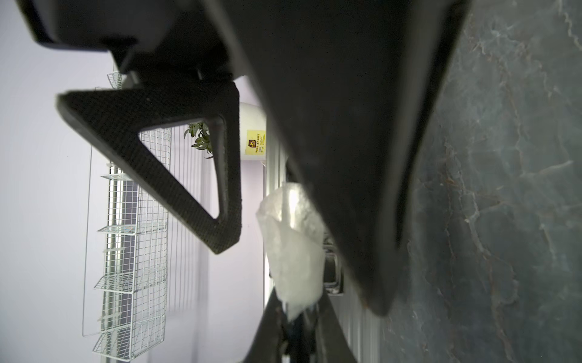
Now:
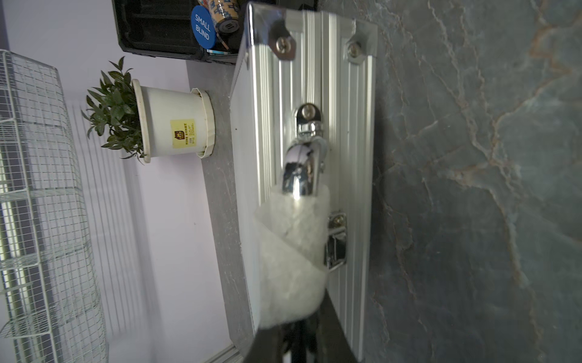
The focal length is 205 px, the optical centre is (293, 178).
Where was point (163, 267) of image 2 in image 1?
[217, 260]
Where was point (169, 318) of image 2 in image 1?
[214, 309]
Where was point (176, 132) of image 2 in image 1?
[250, 141]
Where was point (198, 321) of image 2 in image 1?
[238, 319]
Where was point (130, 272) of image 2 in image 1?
[191, 258]
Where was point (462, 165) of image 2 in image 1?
out of view
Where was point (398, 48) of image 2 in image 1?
[518, 77]
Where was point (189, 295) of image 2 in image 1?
[234, 292]
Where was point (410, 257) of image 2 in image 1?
[513, 315]
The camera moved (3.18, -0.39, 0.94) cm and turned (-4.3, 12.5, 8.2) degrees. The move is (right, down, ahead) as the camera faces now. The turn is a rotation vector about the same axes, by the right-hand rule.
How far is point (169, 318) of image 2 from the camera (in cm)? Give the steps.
In image 1: (214, 309)
Lens distortion: small, but non-square pixels can throw off triangulation
Depth by eye ≈ 57.8 cm
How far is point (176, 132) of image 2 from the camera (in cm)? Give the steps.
In image 1: (250, 141)
Lens distortion: small
With the camera's turn undone = (250, 141) rotated by (4.3, -12.5, -8.2) degrees = (193, 132)
Shift in x = 193 - 176 = 17 px
Pixels from centre = 193 - 293 = -100 px
Depth = (focal length × move right - pixels from centre × move ahead) / shift = (205 × 3.18 - (-100) × 0.94) / 17 = (651.9 - (-94)) / 17 = 745.9 / 17 = 43.9 cm
